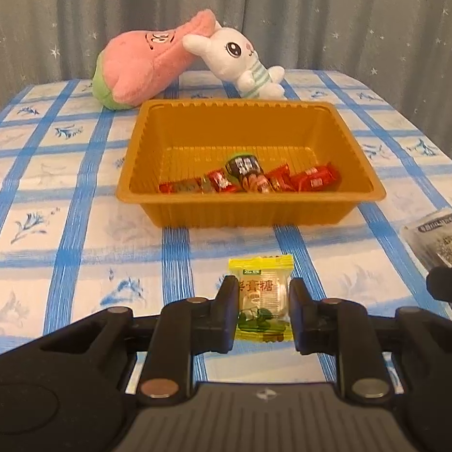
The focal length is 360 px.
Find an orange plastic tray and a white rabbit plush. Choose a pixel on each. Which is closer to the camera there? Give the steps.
Orange plastic tray: pixel (179, 138), depth ≈ 48.9 cm
White rabbit plush: pixel (227, 53), depth ≈ 54.5 cm
Compare the depths: 48.9 < 54.5
Closer: orange plastic tray
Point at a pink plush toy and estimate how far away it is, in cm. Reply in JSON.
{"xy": [136, 64], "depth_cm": 52.4}
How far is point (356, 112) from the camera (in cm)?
66.3
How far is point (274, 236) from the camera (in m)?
0.386
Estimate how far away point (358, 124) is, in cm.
61.7
